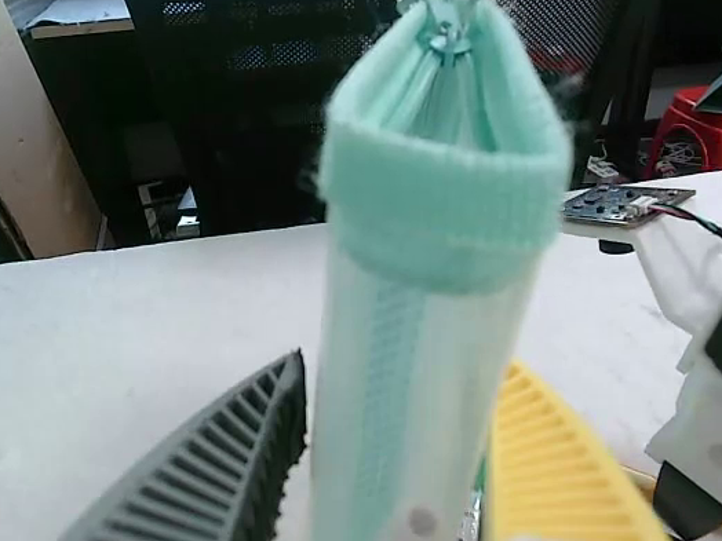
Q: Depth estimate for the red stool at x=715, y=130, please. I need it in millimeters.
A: 1730 millimeters
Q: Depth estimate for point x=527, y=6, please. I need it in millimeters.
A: 504 millimeters
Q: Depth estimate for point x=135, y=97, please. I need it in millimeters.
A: 1423 millimeters
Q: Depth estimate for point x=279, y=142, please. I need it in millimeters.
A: 574 millimeters
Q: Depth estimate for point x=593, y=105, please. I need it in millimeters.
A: 618 millimeters
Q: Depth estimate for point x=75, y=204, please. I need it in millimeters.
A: 1155 millimeters
